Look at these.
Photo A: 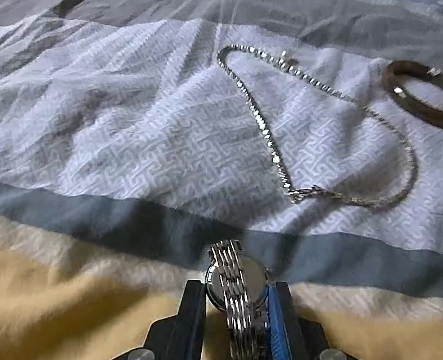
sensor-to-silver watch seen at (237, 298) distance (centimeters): 11.2
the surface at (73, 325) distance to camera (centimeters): 11.4
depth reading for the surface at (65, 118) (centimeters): 18.2
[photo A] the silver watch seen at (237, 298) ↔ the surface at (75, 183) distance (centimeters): 9.4
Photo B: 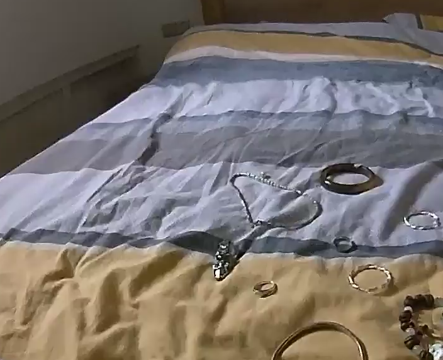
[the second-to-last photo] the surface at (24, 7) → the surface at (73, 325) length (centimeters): 35.2
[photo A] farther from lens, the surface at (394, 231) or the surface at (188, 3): surface at (188, 3)
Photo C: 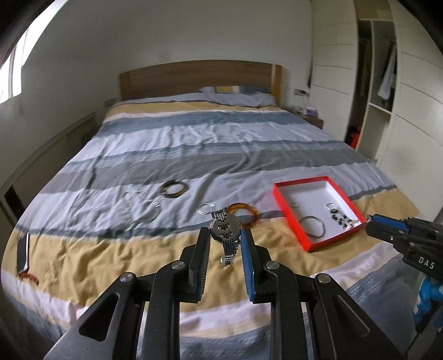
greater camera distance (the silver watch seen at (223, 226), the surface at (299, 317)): silver watch seen at (223, 226)
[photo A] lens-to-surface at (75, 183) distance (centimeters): 15.4
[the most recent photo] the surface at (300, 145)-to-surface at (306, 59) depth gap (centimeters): 78.9
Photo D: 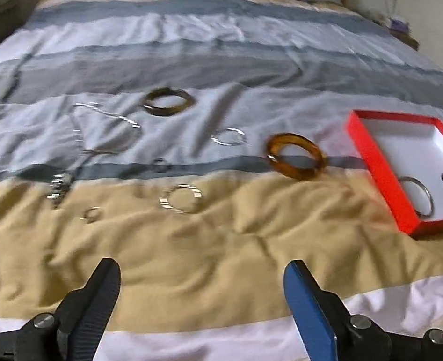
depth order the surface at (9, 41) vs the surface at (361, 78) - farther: surface at (9, 41)
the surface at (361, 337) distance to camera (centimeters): 6.5
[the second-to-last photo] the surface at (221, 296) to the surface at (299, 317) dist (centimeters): 23.9
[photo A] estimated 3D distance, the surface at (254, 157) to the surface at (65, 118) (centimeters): 10.9
